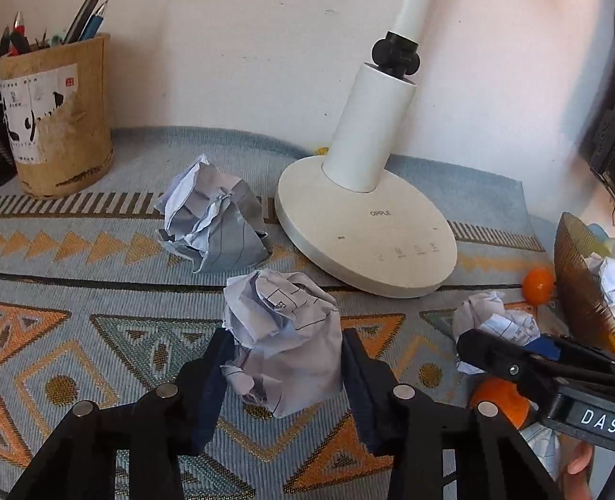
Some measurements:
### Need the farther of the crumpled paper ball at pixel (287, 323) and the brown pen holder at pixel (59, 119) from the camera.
the brown pen holder

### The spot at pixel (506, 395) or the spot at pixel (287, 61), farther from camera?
the spot at pixel (287, 61)

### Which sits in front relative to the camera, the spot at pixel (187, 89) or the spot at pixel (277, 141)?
the spot at pixel (187, 89)

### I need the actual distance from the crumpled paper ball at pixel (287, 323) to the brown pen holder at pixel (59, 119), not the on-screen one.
~19.9cm

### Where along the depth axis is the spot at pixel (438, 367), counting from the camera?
~15.9cm

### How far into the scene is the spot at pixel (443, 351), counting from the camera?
~16.8cm

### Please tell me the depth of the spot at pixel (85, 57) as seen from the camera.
~11.9cm

